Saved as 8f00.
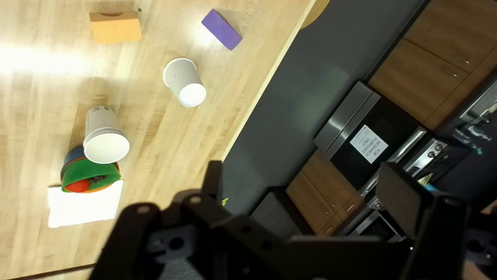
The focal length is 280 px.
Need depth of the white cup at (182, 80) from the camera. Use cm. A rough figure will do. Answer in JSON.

{"estimate_cm": 58}

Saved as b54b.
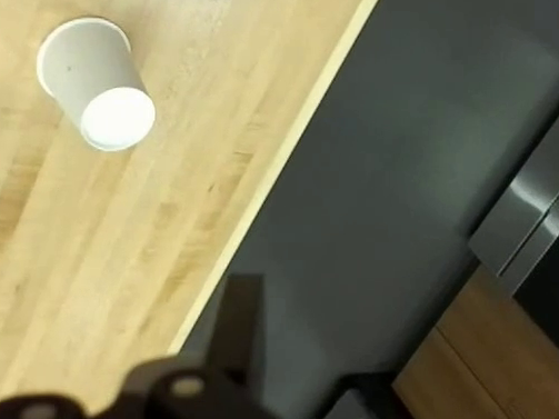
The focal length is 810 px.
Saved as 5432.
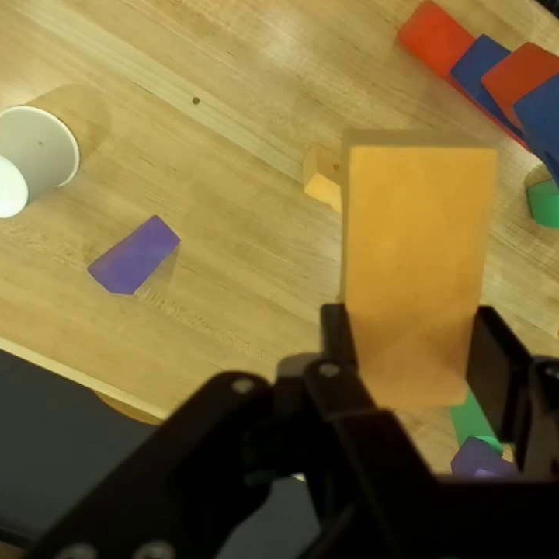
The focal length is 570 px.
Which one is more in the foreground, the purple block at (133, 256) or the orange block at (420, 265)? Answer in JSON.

{"estimate": "orange block"}

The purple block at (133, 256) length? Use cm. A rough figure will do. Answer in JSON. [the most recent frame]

{"estimate_cm": 9}

